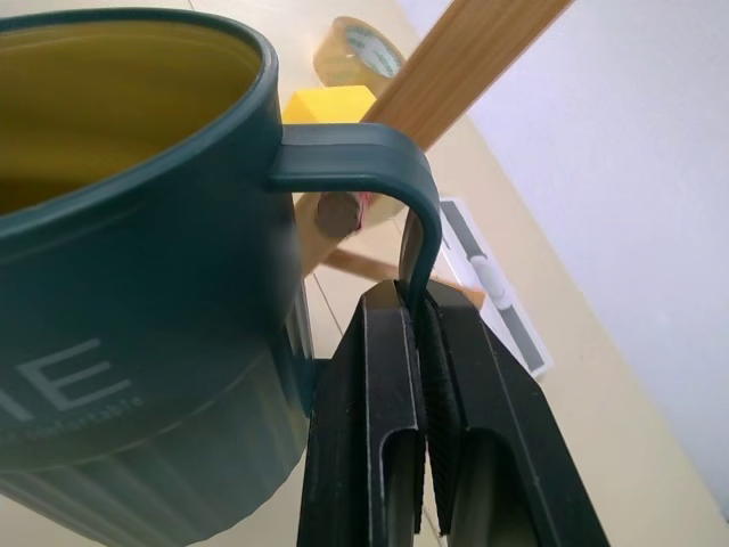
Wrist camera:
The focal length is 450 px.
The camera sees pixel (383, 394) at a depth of 6.2 cm.
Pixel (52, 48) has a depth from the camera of 8.8 cm.
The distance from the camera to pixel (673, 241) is 51.3 cm.
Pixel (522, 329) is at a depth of 39.5 cm.
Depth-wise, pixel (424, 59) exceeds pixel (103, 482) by 4.2 cm.
